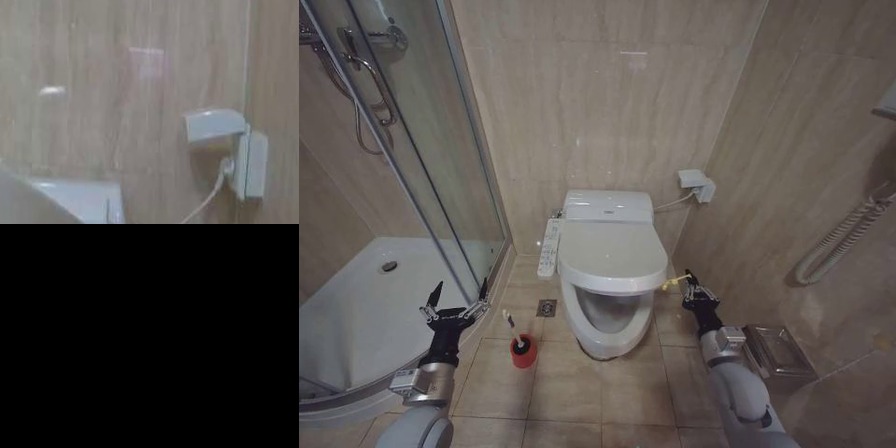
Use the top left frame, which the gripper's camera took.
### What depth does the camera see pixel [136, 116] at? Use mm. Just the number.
805

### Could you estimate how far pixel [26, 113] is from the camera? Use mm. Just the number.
785

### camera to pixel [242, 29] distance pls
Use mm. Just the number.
805

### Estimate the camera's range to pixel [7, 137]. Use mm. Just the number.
782

